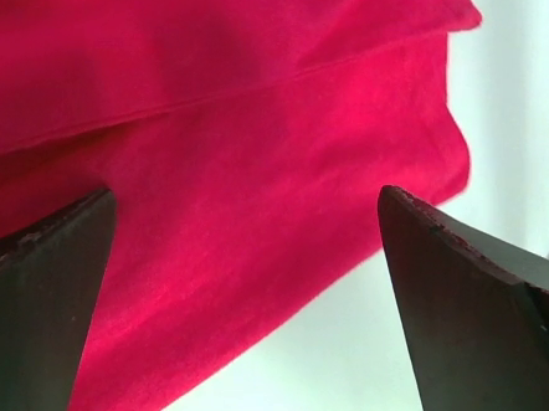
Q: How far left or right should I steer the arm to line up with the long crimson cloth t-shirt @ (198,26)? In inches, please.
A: Left: 0.5 in.
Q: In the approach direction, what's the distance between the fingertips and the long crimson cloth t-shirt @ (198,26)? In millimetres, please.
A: Approximately 39 mm.
